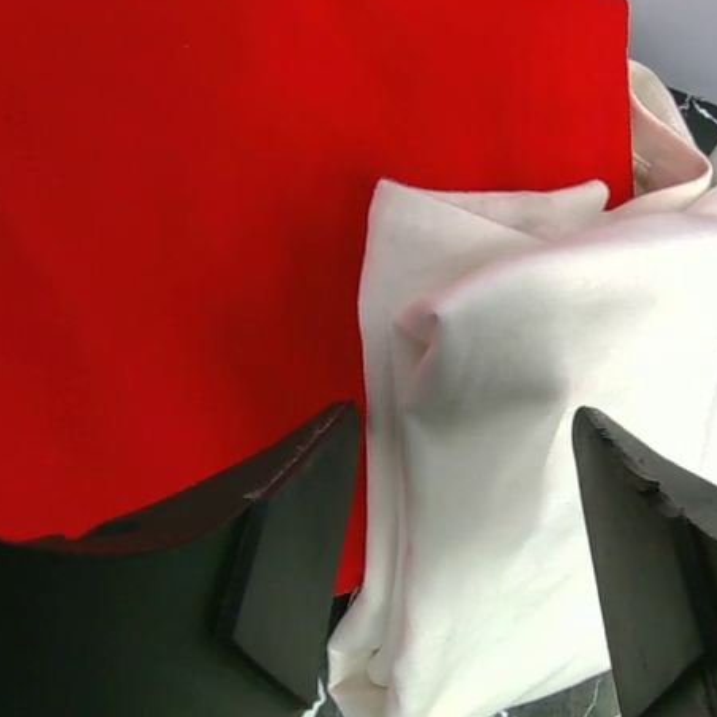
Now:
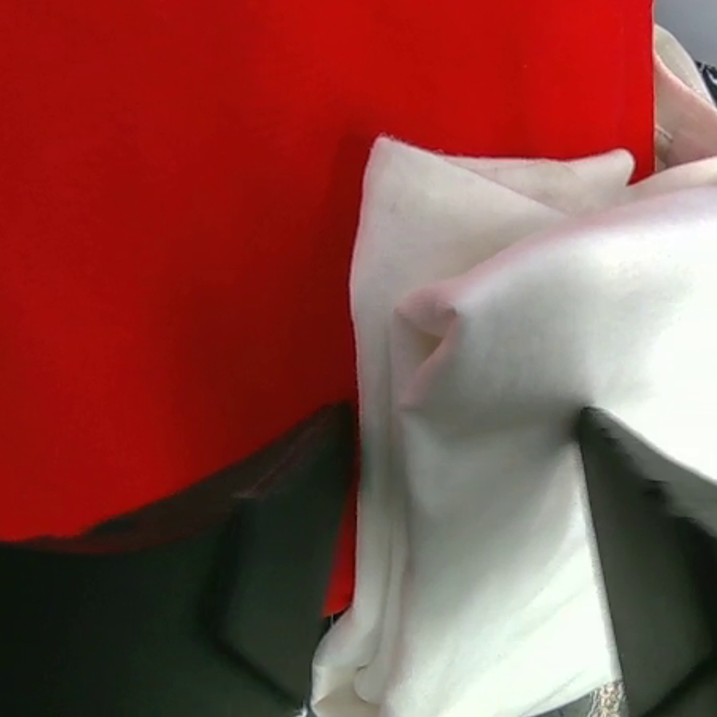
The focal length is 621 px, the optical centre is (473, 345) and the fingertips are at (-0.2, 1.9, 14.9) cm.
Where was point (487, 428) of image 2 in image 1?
[475, 426]
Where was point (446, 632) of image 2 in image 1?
[446, 613]
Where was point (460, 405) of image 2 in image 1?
[449, 402]
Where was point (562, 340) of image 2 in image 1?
[536, 342]
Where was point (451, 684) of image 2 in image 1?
[451, 665]
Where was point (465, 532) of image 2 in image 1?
[459, 519]
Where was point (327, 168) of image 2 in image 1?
[338, 206]
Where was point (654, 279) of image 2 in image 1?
[616, 291]
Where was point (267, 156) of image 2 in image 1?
[287, 197]
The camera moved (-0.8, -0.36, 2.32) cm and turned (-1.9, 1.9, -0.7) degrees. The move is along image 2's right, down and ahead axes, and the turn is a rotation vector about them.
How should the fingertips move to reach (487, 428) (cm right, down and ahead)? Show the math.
In image 1: (475, 426)
Lens distortion: small
With the camera's turn undone = (475, 426) rotated by (1.9, -1.9, 0.7) degrees = (454, 405)
Shift in x = 454 - 487 = -33 px
Pixels from centre = 454 - 473 = -19 px
Depth = (focal length × move right - pixels from centre × move ahead) / shift = (621 × (-0.8) - (-19) × 2.32) / (-33) = (-496.8 - (-44.08)) / (-33) = -452.72 / (-33) = 13.7 cm
Right of the camera = (x - centre x) × depth / focal length = (487 - 473) × 13.7 / 621 = 0.3 cm
Down from the camera = (y - centre y) × depth / focal length = (428 - 345) × 13.7 / 621 = 1.8 cm
Offset = (right, down, depth) - fingertips = (0.3, 1.8, 13.7) - (-0.2, 1.9, 14.9) = (0.5, -0.1, -1.2) cm
Would the fingertips close on that exact spot? yes
